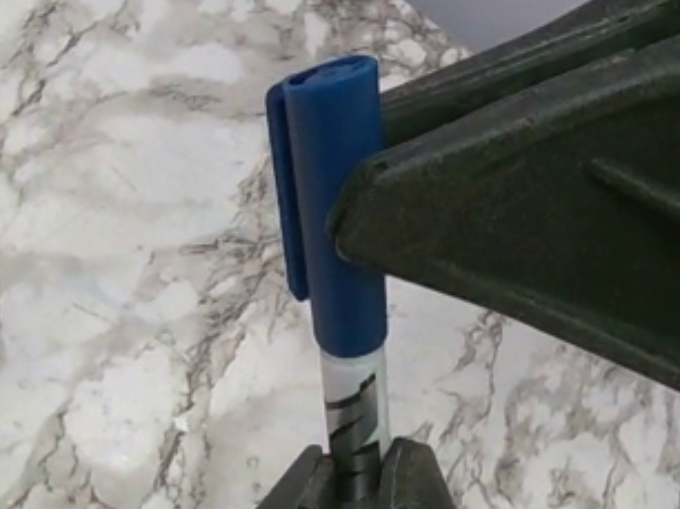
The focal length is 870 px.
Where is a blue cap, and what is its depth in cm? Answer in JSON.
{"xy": [323, 112], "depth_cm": 10.5}
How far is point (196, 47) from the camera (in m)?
0.510
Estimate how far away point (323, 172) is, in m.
0.109
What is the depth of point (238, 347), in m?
0.428
